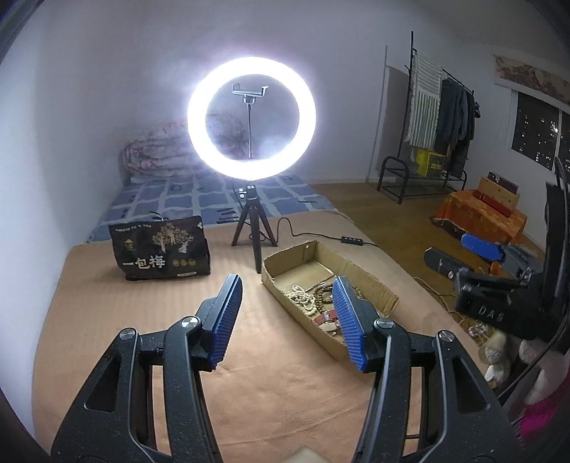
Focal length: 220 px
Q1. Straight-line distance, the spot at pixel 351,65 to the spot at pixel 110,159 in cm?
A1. 198 centimetres

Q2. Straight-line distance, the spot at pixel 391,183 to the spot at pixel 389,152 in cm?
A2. 37 centimetres

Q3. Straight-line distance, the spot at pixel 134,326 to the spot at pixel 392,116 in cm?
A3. 258 centimetres

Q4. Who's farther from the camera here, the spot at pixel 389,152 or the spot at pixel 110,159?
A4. The spot at pixel 389,152

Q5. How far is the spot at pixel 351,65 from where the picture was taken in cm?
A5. 153 centimetres

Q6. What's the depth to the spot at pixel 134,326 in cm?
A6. 33 centimetres

